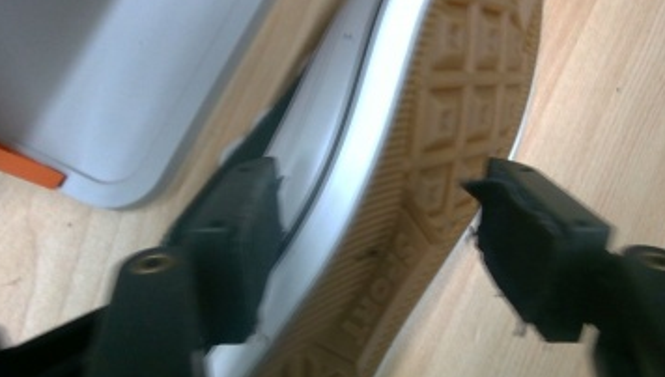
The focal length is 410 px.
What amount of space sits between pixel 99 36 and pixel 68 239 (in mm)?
85

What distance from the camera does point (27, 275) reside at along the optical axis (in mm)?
166

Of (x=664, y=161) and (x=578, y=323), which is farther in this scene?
(x=664, y=161)

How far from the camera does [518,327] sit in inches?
6.84

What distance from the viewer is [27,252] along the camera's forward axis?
167 millimetres

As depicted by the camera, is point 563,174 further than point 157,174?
Yes

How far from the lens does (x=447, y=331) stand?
0.173m

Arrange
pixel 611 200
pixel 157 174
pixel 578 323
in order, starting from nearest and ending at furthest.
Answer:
1. pixel 578 323
2. pixel 157 174
3. pixel 611 200

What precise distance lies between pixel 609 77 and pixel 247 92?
0.173 m

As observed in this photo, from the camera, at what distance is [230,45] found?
0.578ft

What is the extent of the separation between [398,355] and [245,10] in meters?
0.163

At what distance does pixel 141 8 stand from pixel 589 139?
20.9 centimetres

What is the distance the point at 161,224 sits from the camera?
17.2cm

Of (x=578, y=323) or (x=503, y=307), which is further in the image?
(x=503, y=307)

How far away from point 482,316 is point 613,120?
0.374ft

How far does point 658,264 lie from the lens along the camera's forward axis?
6.7cm

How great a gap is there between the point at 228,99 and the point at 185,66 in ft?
0.071

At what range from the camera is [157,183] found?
164 mm

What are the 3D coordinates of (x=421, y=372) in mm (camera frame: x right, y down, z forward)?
(38, 79, 170)

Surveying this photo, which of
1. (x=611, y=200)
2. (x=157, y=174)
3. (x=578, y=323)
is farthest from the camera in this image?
(x=611, y=200)

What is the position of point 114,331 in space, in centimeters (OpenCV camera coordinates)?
(-3.1, 2.0, 5.8)

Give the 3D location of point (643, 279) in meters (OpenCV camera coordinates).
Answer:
(0.051, 0.015, 0.063)

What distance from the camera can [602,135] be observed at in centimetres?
18.7
